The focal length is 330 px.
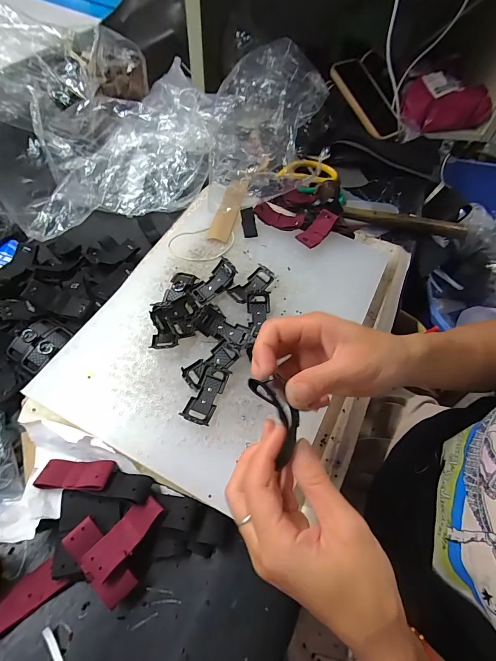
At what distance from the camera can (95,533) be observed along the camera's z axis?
0.272m

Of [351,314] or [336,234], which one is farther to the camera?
[336,234]

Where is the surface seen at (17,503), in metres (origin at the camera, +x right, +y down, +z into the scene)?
(-0.190, 0.143, 0.274)

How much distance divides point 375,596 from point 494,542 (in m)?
0.100

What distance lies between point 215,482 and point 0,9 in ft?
2.367

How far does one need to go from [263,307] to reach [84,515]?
0.255m

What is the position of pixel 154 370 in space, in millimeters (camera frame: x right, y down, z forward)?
(-92, 40, 329)

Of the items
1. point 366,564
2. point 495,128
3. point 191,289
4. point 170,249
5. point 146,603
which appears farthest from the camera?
point 495,128

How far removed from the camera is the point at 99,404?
1.005 ft

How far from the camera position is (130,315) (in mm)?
362

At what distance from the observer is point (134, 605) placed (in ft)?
0.871

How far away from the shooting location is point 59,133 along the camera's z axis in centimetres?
47.4

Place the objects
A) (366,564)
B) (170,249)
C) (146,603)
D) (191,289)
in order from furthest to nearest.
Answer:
(170,249) > (191,289) > (146,603) > (366,564)

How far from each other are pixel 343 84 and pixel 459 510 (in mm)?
705

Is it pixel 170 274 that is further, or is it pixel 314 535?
pixel 170 274

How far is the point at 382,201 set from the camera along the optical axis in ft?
1.835

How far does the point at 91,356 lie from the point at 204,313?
118mm

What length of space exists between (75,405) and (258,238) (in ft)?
0.925

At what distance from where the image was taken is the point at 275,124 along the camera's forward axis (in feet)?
1.862

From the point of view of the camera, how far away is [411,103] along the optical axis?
2.084ft

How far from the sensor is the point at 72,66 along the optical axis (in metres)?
0.526

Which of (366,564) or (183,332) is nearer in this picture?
(366,564)

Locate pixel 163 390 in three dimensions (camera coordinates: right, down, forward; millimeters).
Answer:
(-81, 58, 318)
